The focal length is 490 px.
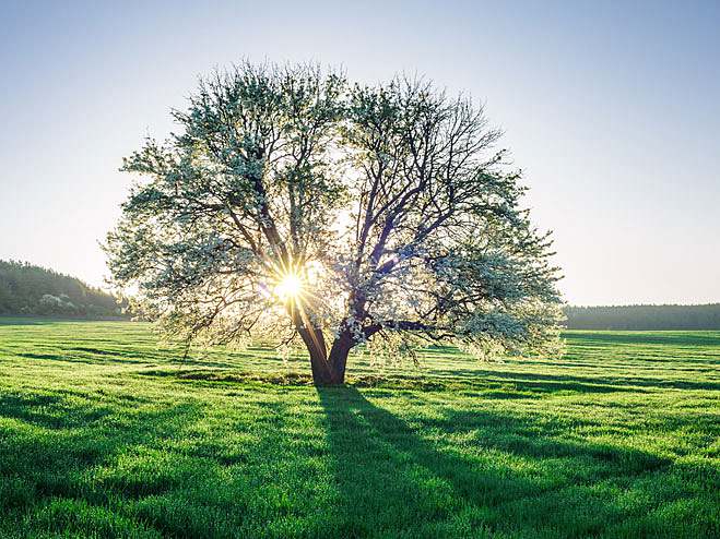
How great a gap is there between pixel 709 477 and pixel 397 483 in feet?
18.6

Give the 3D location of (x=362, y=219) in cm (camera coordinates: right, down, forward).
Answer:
(11, -253, 2491)

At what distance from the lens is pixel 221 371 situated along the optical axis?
31522 millimetres

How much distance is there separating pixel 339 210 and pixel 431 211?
4514mm

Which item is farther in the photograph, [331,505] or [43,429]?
[43,429]

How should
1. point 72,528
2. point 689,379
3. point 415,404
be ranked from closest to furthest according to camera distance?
point 72,528 → point 415,404 → point 689,379

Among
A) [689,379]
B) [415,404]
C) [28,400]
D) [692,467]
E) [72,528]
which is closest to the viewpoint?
[72,528]

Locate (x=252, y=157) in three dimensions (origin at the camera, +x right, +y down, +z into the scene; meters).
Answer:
(-4.72, -4.95, 21.60)

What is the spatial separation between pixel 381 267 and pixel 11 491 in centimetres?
1680

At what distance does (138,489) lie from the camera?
25.0ft

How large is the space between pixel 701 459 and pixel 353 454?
23.1ft

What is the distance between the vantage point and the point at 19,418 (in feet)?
38.9

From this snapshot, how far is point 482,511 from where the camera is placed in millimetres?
7046

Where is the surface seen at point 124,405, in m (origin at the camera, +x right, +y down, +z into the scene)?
(-7.31, 4.21, 15.17)

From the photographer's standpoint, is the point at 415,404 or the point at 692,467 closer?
the point at 692,467

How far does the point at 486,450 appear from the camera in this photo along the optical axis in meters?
10.7

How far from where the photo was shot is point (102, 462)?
872 cm

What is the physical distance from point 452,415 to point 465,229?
10280mm

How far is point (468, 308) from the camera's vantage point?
74.6ft

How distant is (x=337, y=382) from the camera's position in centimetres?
2577

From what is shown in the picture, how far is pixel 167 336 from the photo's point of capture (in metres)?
24.4

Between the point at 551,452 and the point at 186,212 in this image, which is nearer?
the point at 551,452

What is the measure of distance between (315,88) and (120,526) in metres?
20.9
